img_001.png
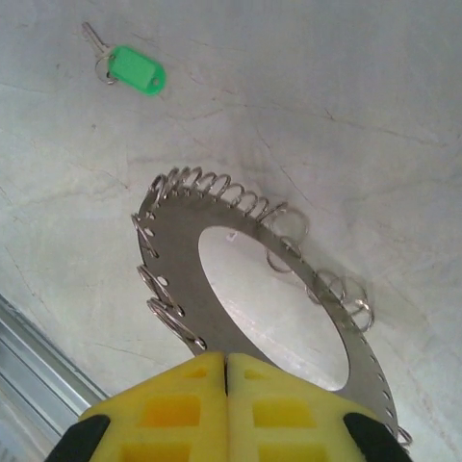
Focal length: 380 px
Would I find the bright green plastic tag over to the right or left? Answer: left
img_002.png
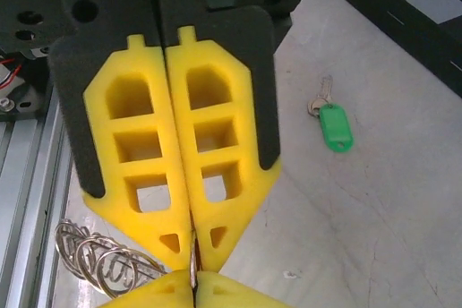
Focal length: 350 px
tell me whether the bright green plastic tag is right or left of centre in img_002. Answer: right
